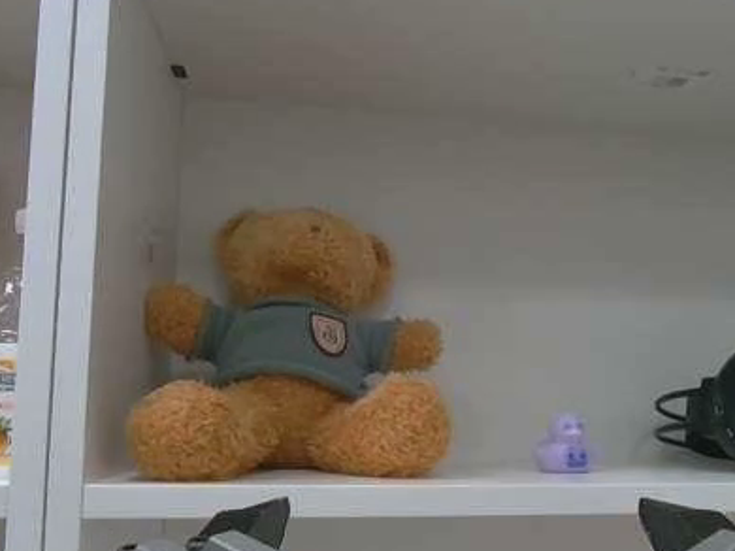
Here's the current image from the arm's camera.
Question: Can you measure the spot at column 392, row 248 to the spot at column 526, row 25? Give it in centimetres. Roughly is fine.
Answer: About 23 cm

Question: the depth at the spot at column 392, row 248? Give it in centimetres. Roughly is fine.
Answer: About 69 cm

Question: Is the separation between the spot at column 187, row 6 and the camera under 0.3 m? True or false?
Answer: False

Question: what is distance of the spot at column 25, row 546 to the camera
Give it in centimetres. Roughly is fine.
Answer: About 40 cm

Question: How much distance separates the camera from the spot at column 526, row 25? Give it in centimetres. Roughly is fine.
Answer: About 55 cm

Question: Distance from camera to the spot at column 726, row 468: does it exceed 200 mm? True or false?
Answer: True

